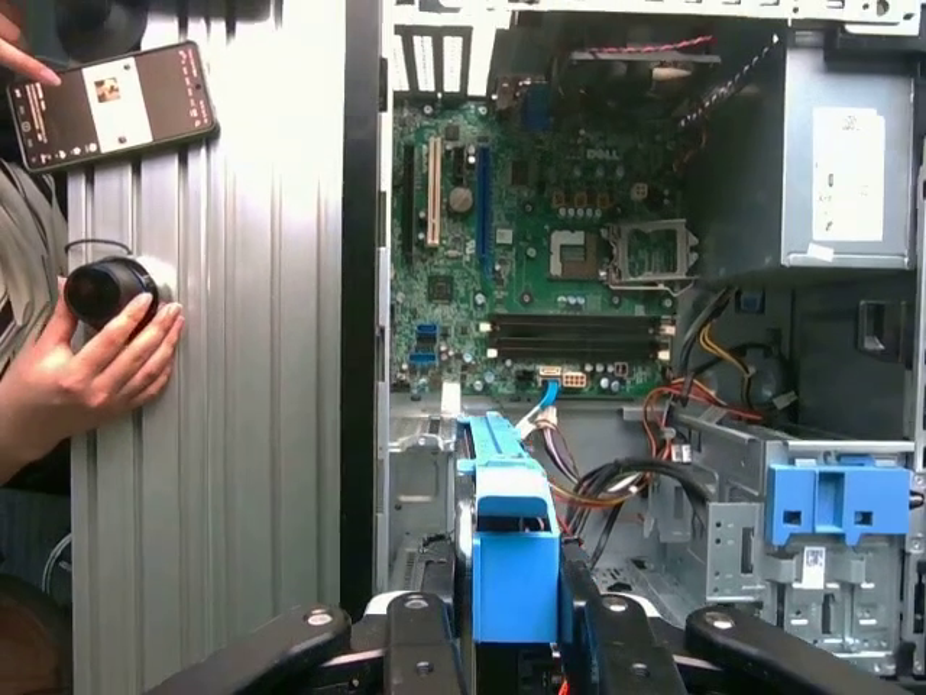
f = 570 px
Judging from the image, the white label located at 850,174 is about 3 in long.
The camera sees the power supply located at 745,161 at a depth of 15 in.
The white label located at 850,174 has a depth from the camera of 13 in.
